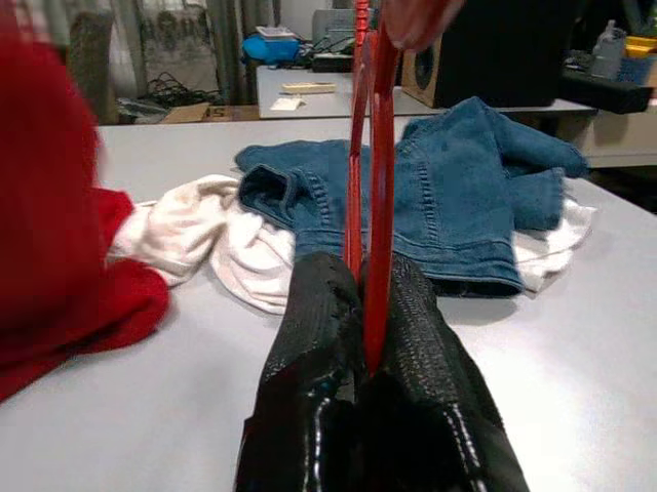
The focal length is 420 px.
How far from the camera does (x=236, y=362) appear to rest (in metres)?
0.25

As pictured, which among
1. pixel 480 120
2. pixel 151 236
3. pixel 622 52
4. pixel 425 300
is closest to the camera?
pixel 425 300

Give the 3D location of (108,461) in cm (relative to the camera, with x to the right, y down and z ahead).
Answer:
(-10.0, 10.2, 19.5)

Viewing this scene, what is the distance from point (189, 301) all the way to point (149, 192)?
0.724ft

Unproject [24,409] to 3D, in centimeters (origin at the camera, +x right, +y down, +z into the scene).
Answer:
(-15.5, 8.7, 21.8)

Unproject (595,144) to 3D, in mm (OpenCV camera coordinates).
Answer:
(591, -213, 912)

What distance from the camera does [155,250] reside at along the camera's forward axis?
32.2cm

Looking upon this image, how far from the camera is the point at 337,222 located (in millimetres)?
318

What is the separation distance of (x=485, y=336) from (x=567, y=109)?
31.12 inches

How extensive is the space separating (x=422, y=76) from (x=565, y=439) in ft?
2.70

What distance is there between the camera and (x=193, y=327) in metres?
0.27

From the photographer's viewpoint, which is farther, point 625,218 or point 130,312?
point 625,218

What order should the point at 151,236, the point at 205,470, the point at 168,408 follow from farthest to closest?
the point at 151,236 > the point at 168,408 > the point at 205,470

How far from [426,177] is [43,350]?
0.989 feet

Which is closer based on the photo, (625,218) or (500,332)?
(500,332)

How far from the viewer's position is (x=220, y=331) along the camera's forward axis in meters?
0.27

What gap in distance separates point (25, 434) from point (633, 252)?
0.46 m

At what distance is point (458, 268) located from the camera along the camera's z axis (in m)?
0.28

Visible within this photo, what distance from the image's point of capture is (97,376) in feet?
0.78

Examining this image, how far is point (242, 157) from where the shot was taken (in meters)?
0.52

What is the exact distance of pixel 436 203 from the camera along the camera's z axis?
353 millimetres

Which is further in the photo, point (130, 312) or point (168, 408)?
point (130, 312)

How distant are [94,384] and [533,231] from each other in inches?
13.77
